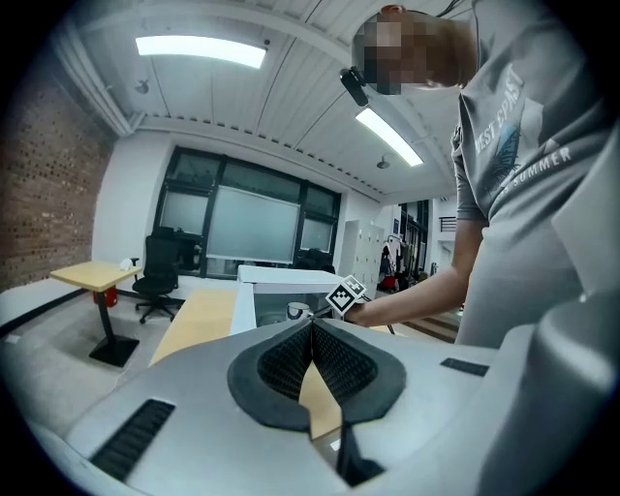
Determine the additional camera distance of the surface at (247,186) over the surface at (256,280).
Approx. 2.20 m.

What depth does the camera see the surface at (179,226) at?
Approx. 2.02 m.

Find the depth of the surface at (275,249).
Approx. 2.93 m.

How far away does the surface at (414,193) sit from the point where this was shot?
Approx. 3.02 m.

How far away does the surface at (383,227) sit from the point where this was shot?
Approx. 3.96 m.

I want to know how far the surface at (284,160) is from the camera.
Approx. 2.46 m.

